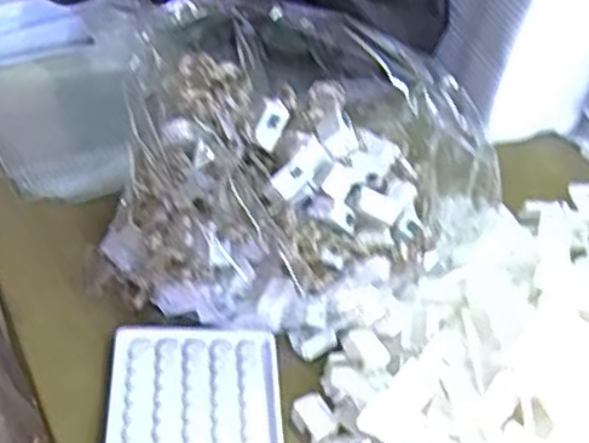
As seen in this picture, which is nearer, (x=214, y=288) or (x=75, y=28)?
(x=214, y=288)

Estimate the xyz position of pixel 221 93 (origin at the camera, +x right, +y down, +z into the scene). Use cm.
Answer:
(-4.3, -7.6, 49.0)

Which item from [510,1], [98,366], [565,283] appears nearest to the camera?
[98,366]

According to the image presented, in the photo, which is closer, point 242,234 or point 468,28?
point 242,234

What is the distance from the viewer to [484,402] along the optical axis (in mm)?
430

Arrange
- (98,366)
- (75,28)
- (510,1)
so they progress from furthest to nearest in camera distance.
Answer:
(75,28) > (510,1) > (98,366)

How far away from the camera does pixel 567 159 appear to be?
689 millimetres

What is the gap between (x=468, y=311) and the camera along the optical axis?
1.553ft

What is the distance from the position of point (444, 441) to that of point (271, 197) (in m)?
0.162

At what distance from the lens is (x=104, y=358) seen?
1.535ft

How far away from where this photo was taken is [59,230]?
0.543 metres

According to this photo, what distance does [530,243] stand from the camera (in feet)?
1.721

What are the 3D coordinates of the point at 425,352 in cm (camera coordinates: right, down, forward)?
(7.4, 7.4, 45.6)

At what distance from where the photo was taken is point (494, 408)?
42.6cm

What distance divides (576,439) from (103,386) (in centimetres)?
25.7

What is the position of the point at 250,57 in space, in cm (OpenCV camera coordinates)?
(-2.7, -10.2, 51.2)

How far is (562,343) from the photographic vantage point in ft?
1.539

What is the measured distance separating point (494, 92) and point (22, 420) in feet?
1.417

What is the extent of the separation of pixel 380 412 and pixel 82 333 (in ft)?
0.613

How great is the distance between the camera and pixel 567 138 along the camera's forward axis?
0.706 meters

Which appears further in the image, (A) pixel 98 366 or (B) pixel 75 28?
(B) pixel 75 28

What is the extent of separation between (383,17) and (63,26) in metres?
0.272

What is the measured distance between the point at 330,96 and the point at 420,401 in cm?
18.9
